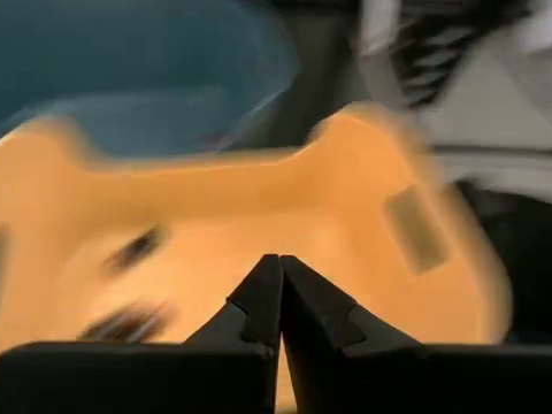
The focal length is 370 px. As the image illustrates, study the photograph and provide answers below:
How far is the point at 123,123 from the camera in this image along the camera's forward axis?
0.394m

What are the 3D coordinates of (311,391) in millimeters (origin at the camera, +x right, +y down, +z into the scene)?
(7, 36, 73)

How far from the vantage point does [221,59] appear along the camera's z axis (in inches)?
17.33

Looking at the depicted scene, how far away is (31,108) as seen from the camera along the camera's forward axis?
0.386m

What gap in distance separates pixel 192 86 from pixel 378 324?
0.427 m

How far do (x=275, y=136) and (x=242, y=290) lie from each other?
0.351m

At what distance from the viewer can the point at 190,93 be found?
0.437 metres

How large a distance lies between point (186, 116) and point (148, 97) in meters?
0.054

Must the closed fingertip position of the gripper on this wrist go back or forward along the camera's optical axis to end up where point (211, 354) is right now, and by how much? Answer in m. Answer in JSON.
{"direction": "back", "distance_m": 0.075}

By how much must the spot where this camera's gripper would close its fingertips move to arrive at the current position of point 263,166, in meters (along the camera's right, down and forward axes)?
(-0.011, -0.053, 0.189)

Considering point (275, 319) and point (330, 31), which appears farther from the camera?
point (330, 31)

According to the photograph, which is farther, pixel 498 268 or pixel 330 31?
pixel 330 31

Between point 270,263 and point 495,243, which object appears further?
point 495,243

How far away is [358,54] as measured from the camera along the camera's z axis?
1.765ft

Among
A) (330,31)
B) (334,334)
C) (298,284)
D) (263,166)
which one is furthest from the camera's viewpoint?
(330,31)

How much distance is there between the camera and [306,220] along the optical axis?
13.45 inches

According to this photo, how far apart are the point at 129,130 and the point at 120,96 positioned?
5.8 centimetres

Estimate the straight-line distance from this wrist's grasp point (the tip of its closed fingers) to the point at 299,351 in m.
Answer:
0.032

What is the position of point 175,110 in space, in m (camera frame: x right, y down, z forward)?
(-0.115, -0.110, 0.417)

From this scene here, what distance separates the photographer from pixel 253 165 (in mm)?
296

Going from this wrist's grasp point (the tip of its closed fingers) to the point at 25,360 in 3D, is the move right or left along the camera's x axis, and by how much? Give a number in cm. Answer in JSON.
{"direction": "left", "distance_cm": 2.4}

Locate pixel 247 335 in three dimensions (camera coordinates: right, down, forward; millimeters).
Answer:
(-5, 21, 61)

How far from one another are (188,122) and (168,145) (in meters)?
0.041

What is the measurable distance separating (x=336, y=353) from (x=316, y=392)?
1.5 centimetres

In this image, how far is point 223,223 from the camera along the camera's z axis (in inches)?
12.83

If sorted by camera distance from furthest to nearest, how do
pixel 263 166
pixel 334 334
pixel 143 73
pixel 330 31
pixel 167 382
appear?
pixel 330 31
pixel 143 73
pixel 263 166
pixel 334 334
pixel 167 382

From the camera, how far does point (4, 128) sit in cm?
36.8
